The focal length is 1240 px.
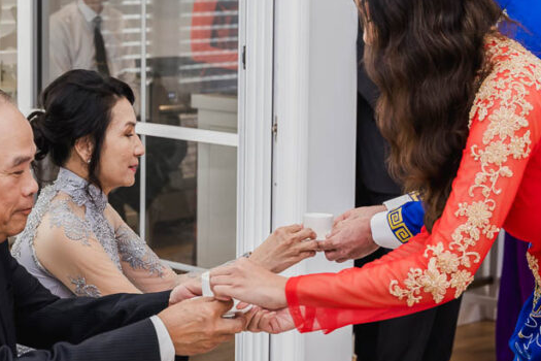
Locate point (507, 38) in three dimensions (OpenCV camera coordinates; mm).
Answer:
(381, -228, 1996)

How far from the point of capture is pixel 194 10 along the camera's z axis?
3.73 metres

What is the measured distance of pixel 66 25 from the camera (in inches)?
165

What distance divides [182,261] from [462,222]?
2097mm

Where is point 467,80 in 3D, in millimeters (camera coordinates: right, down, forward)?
(299, -151, 1887)

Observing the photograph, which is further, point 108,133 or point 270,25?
point 270,25

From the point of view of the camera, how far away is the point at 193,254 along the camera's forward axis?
380cm

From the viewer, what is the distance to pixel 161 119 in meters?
3.82

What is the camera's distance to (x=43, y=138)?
2663mm

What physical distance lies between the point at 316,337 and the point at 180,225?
0.59 m

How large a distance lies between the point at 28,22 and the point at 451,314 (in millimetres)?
1731

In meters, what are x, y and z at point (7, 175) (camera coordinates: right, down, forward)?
(-0.39, -0.01, 1.82)

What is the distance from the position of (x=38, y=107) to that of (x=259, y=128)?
1118 millimetres

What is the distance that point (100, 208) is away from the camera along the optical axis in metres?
2.67

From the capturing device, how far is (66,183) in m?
2.63

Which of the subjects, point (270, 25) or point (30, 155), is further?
point (270, 25)

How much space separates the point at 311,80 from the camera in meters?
3.38

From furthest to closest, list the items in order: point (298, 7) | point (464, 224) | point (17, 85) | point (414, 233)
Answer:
point (17, 85) → point (298, 7) → point (414, 233) → point (464, 224)

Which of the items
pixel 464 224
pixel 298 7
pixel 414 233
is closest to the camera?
pixel 464 224

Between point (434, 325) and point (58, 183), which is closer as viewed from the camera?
point (58, 183)

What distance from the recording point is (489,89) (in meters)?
1.85

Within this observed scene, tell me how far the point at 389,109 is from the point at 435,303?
0.31 metres

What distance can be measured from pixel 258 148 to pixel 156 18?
0.70m
